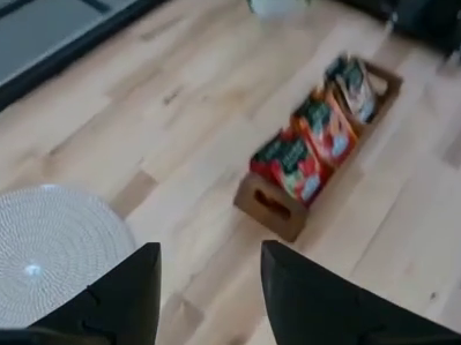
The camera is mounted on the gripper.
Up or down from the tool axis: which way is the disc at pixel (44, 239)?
down

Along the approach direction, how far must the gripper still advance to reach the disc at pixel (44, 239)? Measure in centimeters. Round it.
25

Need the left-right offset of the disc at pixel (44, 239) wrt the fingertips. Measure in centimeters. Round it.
left by 15

